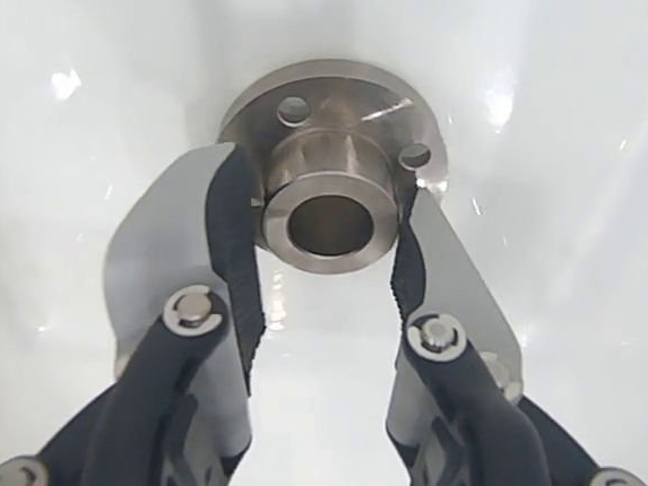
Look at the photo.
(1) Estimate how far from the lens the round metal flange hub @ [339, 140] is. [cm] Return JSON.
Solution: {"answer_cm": 12.1}
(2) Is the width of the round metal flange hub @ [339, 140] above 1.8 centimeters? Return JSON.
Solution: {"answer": true}
